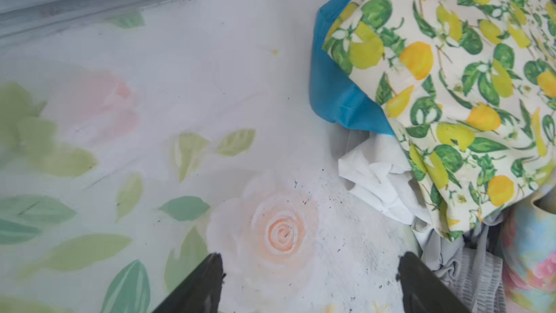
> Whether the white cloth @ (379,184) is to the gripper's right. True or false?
True
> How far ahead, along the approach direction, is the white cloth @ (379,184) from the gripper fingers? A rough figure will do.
9 cm.
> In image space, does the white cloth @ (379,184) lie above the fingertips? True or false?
True.
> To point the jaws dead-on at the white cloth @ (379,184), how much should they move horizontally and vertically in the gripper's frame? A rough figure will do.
Right 6 cm, down 3 cm.
